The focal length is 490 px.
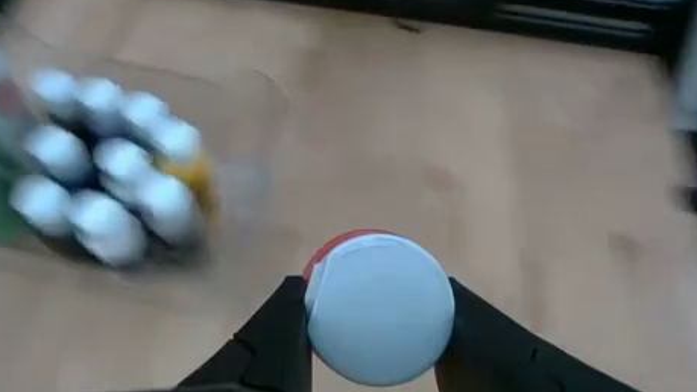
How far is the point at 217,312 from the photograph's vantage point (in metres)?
0.365

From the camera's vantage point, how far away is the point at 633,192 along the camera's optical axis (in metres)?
0.468

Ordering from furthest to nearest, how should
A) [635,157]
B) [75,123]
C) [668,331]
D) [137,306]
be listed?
[635,157], [668,331], [137,306], [75,123]

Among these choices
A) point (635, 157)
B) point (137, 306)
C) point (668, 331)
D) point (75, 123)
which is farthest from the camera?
point (635, 157)

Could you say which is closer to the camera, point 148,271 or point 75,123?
point 75,123

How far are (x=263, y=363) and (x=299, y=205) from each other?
354mm

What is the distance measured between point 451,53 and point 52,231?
1.358 ft

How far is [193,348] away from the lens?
0.349 metres

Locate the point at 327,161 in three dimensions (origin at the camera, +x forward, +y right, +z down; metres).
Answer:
(0.445, -0.020, -0.030)

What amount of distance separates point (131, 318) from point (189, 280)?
49 millimetres

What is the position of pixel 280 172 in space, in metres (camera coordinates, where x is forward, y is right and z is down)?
(0.433, -0.061, -0.020)

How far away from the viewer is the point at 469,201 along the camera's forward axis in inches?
17.39

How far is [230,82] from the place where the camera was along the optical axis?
47.7 centimetres

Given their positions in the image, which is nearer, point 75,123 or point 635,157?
point 75,123

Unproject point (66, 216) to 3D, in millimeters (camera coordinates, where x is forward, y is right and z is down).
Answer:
(286, -170, 12)

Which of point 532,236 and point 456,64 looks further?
point 456,64

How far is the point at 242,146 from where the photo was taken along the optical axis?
0.442 metres

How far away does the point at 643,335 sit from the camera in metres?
0.397

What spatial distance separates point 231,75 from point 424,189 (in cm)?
21.8

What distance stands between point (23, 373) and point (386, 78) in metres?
0.399

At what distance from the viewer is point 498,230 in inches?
16.92

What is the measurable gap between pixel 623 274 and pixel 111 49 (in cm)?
51.7

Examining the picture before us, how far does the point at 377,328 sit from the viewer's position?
74mm
